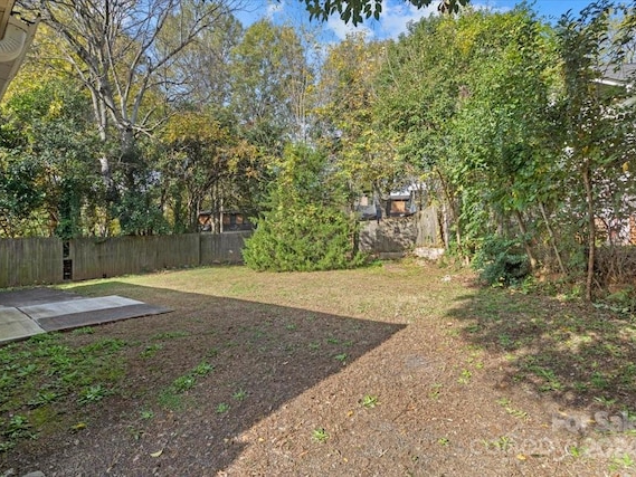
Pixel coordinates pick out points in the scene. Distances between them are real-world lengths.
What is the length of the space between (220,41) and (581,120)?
14.7 meters

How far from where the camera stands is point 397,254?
13.0 m

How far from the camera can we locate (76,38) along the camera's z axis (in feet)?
36.1

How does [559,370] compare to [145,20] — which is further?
[145,20]

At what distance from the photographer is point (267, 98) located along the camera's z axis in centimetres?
1536

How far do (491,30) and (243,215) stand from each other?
11734 millimetres

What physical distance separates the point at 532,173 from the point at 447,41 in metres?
7.49

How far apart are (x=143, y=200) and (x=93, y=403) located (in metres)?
9.57

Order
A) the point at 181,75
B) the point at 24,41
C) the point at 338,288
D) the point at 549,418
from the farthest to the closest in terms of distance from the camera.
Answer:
the point at 181,75 → the point at 338,288 → the point at 549,418 → the point at 24,41

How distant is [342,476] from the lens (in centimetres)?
184

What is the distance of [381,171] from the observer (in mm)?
12177

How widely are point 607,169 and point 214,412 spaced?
15.9 feet

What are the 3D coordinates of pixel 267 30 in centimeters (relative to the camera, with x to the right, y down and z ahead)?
(-206, -847, 1504)

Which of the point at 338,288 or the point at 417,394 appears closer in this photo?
the point at 417,394

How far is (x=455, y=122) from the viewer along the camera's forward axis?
274 inches

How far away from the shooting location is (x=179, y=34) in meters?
12.4

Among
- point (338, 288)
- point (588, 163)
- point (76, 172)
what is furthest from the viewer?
point (76, 172)

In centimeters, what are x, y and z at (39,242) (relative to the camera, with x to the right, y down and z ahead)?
(-708, 11, 924)

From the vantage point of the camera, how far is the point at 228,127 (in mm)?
13878

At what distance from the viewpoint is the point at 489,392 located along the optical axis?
8.56ft

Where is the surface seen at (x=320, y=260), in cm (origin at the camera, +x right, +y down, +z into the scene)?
(5, 59, 976)

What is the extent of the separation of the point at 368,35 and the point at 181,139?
8.13 metres

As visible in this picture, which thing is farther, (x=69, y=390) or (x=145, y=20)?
(x=145, y=20)
